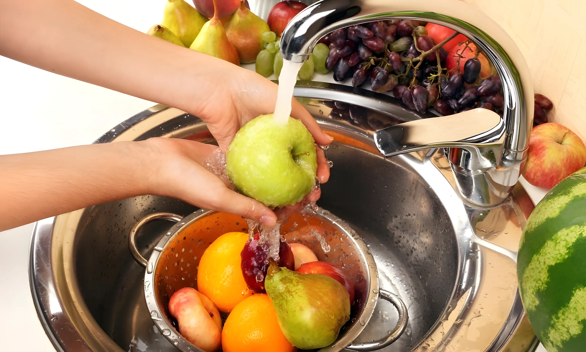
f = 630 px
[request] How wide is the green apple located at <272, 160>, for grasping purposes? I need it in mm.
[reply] approximately 78 millimeters
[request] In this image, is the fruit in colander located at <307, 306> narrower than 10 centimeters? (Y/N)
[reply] Y
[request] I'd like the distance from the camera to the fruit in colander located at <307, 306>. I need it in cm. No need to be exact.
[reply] approximately 54 centimeters
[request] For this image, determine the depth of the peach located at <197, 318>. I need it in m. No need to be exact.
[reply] approximately 0.58 meters
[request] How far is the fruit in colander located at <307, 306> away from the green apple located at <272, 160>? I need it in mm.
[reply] approximately 128 millimeters
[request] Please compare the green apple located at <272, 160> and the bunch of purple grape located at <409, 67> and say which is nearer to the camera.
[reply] the green apple
